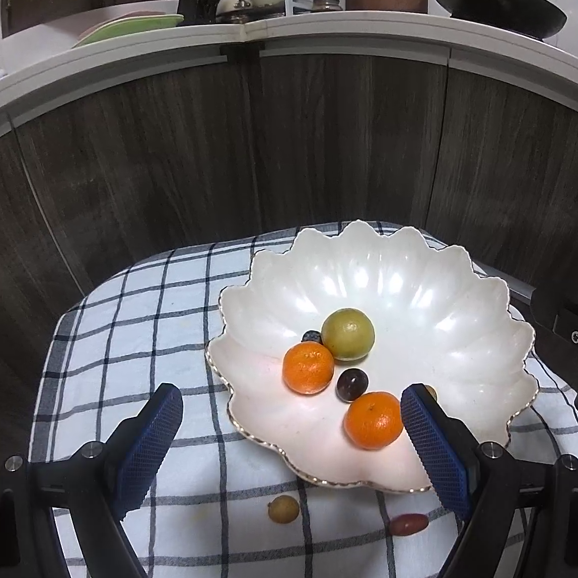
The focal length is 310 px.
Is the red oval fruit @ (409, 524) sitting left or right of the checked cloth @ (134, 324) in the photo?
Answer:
right
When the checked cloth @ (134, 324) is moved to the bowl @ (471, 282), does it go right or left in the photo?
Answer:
right
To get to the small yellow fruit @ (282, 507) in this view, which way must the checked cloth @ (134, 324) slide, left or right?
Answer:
right
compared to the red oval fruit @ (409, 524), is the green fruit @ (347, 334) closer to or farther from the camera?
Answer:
farther
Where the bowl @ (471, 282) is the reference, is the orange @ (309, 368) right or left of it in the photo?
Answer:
left
